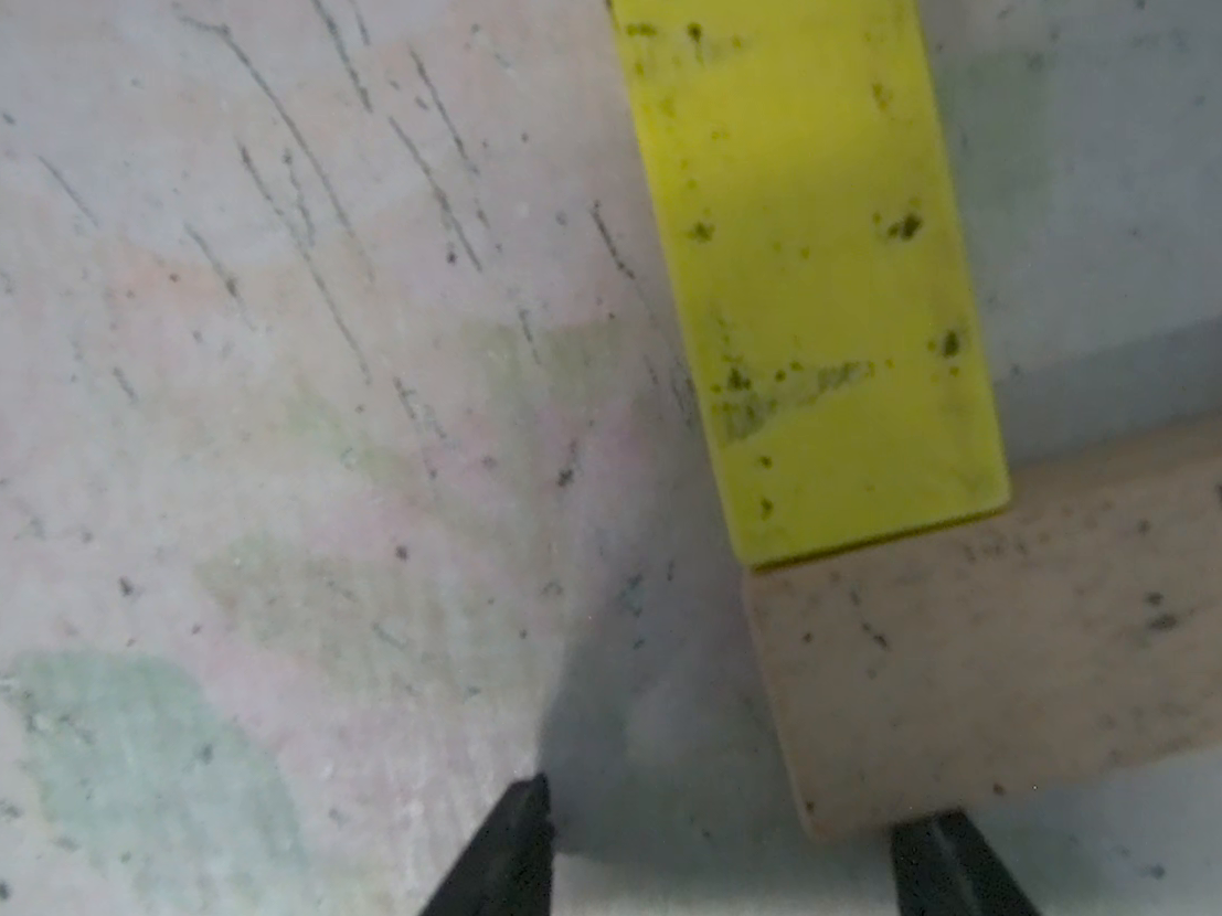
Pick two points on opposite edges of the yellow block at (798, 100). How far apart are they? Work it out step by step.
Actual span: about 2.9 cm
Endpoints: (638, 134), (927, 73)
Span in the image = sqrt((927 - 638)^2 + (134 - 73)^2) = 295 px
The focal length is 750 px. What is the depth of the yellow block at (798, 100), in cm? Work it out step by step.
Distance from the camera = focal length * actual span / span in the image = 750 * 2.9 / 295 = 7.4 cm
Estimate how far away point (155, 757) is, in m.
0.10
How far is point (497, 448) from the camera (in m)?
0.09
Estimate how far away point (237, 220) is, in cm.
9.3
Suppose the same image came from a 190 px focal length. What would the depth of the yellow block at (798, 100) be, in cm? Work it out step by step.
Distance from the camera = focal length * actual span / span in the image = 190 * 2.9 / 295 = 1.9 cm
